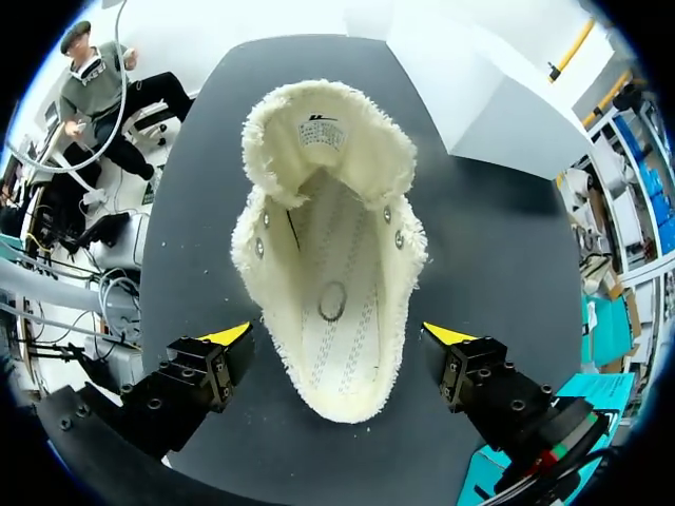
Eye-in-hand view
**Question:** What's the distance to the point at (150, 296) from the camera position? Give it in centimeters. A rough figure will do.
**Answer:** The depth is 17 centimeters.

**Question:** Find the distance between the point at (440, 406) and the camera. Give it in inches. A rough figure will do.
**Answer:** 6 inches from the camera.

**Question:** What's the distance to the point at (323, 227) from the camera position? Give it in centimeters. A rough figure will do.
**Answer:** Its depth is about 19 centimeters.

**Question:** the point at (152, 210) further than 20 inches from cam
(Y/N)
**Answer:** N

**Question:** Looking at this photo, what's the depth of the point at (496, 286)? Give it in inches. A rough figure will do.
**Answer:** Maybe 8 inches.

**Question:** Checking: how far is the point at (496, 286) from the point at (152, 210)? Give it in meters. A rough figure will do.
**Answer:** roughly 0.41 meters

